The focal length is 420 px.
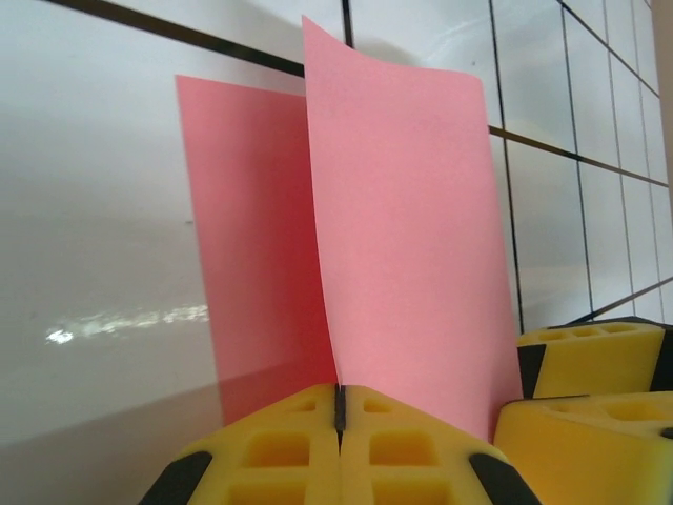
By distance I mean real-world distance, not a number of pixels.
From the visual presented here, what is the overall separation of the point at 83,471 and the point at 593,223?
0.30m

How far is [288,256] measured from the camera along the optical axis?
4.23 inches

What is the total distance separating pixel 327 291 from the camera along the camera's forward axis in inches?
4.25

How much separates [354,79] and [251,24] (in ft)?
0.10

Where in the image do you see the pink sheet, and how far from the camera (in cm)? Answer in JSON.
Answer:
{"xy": [400, 233], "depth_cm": 12.4}

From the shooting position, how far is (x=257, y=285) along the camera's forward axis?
0.330 feet

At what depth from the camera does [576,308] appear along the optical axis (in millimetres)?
243

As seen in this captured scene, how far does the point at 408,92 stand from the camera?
130 mm

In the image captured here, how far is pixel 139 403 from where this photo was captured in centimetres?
8.1

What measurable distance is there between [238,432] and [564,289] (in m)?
0.22

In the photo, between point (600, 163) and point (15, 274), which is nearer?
point (15, 274)

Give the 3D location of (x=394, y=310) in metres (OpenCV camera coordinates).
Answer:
(0.017, 0.016, 0.120)

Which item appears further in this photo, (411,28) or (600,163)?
(600,163)

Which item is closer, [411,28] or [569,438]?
[569,438]

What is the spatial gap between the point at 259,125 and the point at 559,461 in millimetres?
111

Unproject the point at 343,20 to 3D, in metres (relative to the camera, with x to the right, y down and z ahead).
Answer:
(0.003, -0.072, 0.128)

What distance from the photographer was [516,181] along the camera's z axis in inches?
7.91

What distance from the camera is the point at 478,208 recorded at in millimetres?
146
